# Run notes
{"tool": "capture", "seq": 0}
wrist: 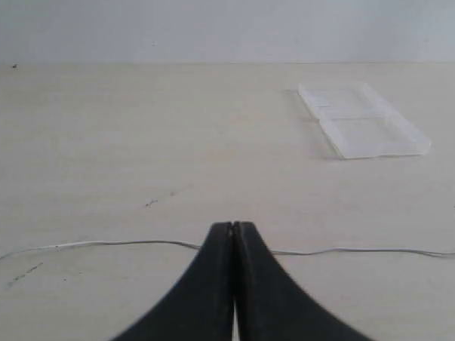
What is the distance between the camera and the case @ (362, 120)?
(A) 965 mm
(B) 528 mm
(B)
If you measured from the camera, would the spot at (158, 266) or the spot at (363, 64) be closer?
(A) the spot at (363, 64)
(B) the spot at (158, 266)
(B)
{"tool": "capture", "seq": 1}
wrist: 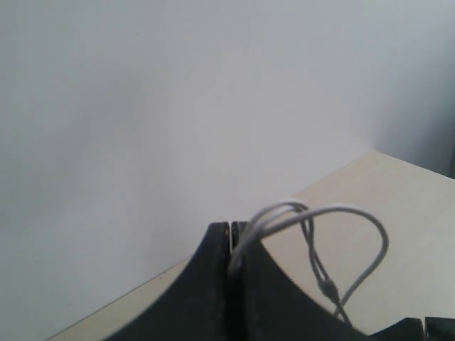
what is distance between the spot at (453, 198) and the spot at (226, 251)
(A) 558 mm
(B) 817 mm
(B)
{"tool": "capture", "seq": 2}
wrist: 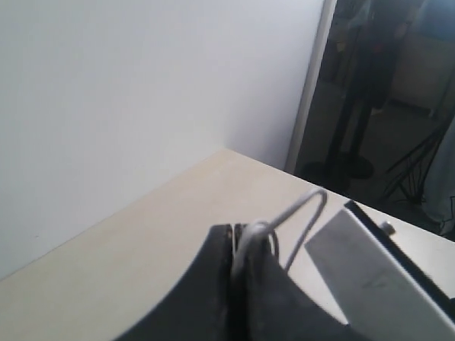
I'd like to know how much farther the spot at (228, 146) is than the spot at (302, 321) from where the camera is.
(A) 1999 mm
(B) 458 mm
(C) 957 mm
(C)
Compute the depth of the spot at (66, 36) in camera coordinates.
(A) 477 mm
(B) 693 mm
(A)
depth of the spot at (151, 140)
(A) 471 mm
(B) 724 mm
(B)
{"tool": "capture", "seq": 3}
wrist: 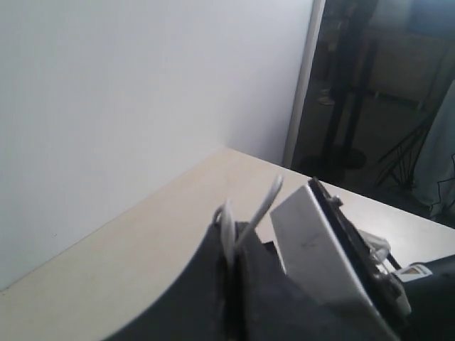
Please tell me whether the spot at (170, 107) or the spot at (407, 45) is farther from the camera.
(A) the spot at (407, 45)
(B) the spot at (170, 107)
(A)
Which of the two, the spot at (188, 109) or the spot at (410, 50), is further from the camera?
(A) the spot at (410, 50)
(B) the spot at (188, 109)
(A)
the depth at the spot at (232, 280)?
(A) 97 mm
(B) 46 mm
(A)
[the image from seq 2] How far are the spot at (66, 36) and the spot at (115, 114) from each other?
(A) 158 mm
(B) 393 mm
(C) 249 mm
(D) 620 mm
(A)
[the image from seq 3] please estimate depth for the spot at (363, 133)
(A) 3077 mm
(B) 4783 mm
(A)
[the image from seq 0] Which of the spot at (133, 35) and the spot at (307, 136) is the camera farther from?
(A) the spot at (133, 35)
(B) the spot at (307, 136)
(A)
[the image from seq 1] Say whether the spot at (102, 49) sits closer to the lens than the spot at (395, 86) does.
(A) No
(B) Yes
(B)
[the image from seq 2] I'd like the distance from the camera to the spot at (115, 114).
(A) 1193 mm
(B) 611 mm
(B)
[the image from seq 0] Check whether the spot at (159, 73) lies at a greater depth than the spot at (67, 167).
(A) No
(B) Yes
(B)
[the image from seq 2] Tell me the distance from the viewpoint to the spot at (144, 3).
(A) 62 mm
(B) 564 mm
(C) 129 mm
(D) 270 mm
(B)
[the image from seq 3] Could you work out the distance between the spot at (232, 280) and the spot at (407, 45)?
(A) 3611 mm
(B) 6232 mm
(A)
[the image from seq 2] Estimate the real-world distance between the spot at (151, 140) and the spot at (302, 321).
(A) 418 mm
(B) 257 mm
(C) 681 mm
(C)
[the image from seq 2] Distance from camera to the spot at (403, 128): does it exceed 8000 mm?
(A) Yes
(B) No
(B)
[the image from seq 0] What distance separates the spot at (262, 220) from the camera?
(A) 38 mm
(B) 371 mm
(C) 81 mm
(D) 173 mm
(B)
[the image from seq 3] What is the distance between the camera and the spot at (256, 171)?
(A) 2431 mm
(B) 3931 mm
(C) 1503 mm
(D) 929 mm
(D)
